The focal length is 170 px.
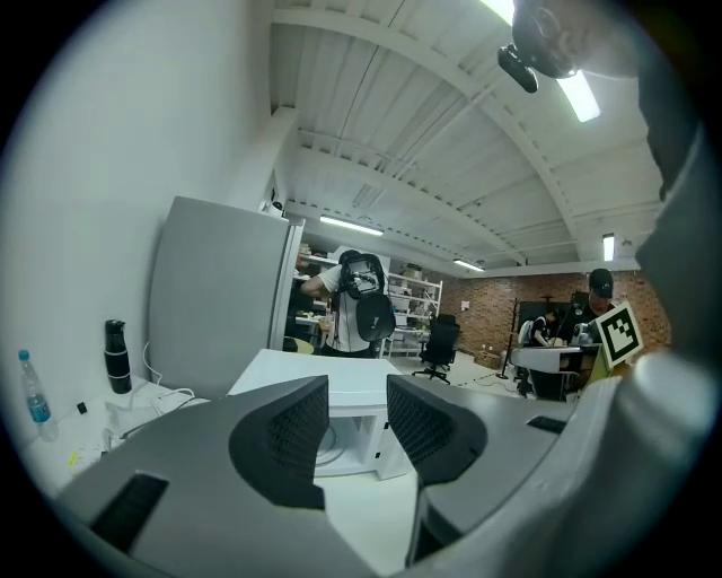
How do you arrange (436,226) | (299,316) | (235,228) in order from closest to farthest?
1. (235,228)
2. (299,316)
3. (436,226)

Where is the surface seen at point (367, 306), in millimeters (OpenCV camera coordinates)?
(32, 99, 965)

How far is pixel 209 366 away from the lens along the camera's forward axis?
1.597 feet

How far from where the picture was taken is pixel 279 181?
1.41 m

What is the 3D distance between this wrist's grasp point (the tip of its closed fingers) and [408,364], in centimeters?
356.5

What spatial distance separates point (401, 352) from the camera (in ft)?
12.28

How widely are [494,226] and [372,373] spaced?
348.3cm

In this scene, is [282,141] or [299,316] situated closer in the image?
[282,141]

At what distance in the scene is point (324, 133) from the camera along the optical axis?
4.836 ft

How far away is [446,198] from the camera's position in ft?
7.38

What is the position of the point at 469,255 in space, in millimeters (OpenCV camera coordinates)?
(2916, -906, 4096)

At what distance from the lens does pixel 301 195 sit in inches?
113.99

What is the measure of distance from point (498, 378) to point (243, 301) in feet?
14.13

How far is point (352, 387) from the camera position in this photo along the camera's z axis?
1.243 ft

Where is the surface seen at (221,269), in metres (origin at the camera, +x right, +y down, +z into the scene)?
(-0.502, -0.072, 0.510)

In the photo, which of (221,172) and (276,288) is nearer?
(276,288)

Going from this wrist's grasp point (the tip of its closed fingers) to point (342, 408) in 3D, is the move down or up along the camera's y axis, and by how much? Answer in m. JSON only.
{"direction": "down", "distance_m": 0.189}

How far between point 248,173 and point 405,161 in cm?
170.4

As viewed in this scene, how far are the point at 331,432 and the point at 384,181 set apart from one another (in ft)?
8.27

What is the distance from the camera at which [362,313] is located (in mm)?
957

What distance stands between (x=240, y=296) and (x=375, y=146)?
203.7 centimetres

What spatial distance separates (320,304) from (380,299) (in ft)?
7.67

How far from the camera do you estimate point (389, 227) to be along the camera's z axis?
12.028 ft

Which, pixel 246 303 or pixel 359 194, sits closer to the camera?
pixel 246 303

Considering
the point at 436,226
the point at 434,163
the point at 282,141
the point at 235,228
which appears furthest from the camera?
the point at 436,226

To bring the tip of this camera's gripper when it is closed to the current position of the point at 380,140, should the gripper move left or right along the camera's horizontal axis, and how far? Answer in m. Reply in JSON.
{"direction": "right", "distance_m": 0.201}

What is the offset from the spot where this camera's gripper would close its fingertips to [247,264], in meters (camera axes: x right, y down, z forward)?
(-0.426, -0.144, 0.445)
